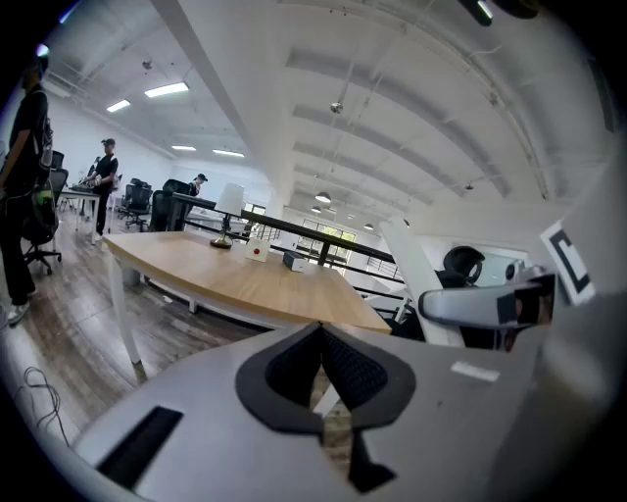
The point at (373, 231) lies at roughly 6.50m from the camera.
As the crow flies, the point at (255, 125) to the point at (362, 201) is 5.02m.
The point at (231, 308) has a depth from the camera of 0.37m.
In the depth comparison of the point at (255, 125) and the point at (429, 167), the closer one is the point at (255, 125).
